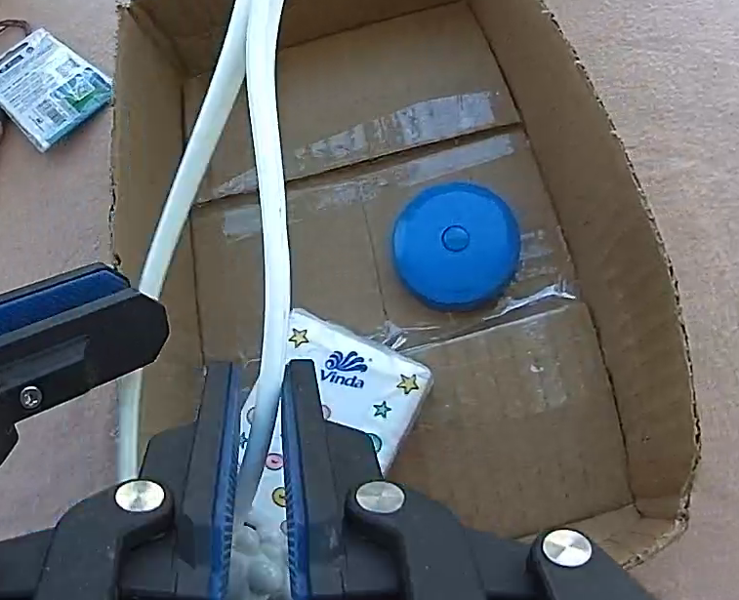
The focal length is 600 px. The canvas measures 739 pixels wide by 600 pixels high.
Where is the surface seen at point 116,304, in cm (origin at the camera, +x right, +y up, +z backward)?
(-5.1, -0.2, -11.4)

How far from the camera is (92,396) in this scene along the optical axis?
250mm

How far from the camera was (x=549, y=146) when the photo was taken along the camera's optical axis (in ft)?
0.75

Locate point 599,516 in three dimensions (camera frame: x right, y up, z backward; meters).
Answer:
(0.086, -0.079, -0.199)

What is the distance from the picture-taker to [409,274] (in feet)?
0.75

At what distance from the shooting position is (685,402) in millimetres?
156

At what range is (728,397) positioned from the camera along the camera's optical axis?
0.682 ft

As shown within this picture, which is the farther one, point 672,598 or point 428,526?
point 672,598

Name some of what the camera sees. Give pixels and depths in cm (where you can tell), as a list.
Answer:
- tissue pack (359,386): 19.6 cm
- long white flexible looped strap (268,94)
- blue round lid (454,245): 22.6 cm
- foil packet (47,89): 29.7 cm
- open cardboard box (598,94)

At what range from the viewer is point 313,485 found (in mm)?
85

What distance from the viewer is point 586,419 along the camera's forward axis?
21.0 cm

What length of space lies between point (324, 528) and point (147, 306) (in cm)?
6.5

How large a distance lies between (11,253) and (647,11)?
0.36m

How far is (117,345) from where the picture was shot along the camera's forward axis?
0.12 meters

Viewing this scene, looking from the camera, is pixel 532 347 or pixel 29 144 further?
pixel 29 144

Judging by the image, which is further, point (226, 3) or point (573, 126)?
point (226, 3)

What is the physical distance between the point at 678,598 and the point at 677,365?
0.10 meters
